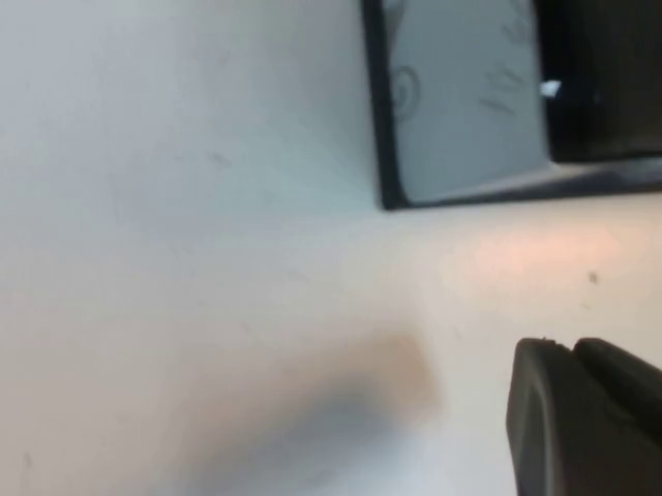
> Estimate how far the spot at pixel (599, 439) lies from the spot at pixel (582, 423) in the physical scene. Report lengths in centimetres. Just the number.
0.4
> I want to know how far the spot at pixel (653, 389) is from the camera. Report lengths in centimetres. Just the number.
9.0
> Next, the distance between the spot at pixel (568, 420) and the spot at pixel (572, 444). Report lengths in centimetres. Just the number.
0.7
